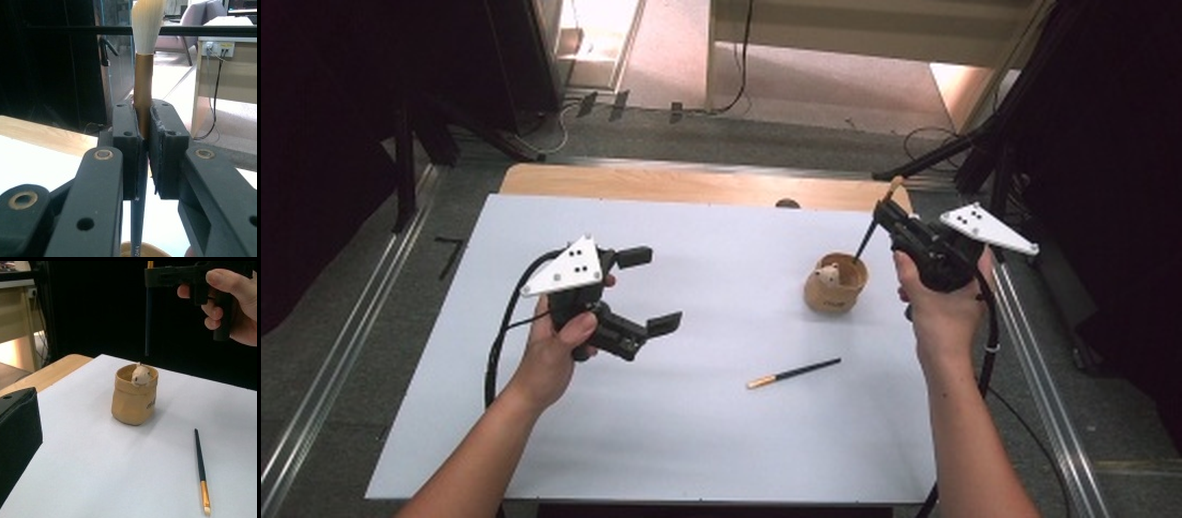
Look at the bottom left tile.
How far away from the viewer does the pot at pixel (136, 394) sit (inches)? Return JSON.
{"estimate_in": 14.6}
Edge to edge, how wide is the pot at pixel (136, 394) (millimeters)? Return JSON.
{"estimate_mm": 68}
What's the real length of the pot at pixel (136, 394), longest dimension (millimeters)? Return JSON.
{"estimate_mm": 102}
